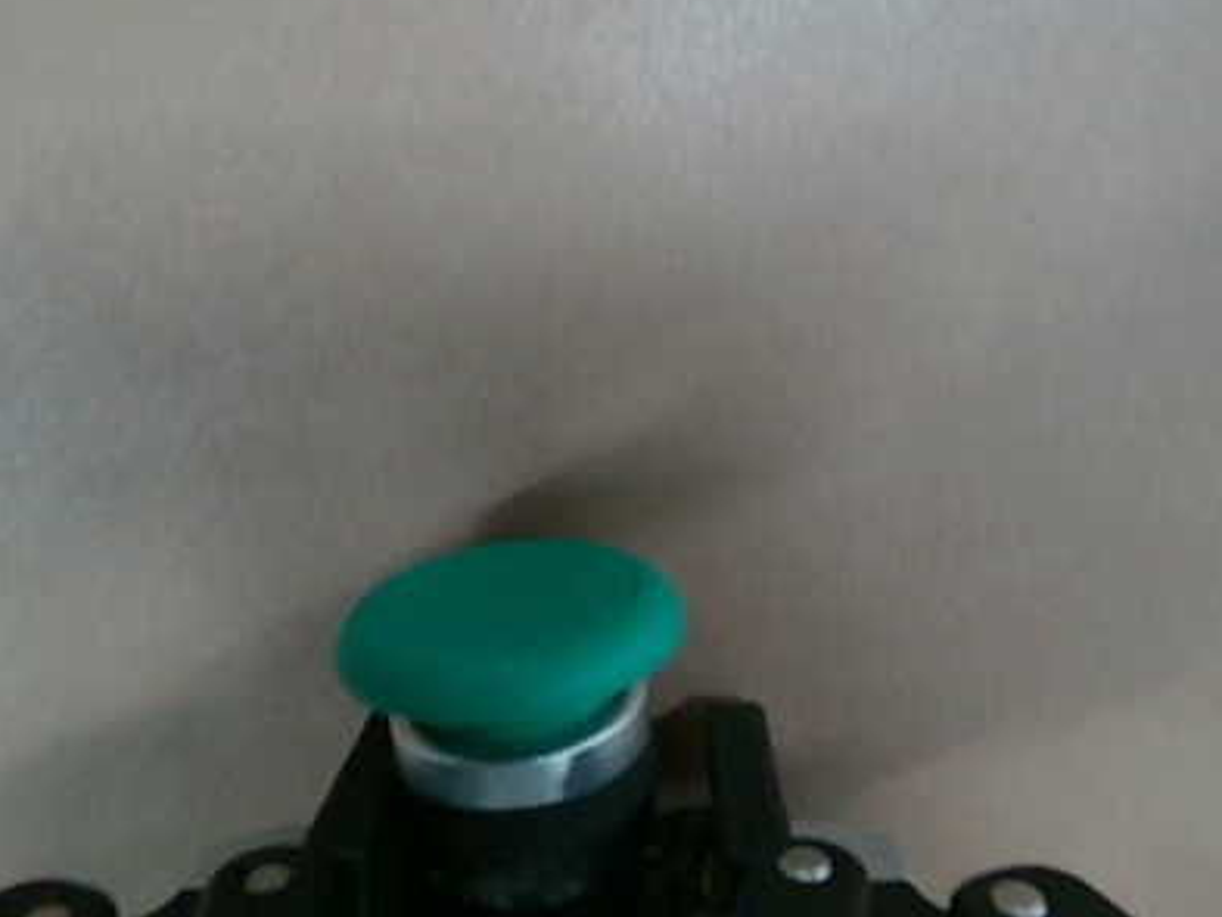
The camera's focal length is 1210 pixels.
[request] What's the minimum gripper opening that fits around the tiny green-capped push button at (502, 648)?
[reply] Approximately 36 millimetres.
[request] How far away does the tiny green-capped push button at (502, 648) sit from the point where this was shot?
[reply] Approximately 126 millimetres.
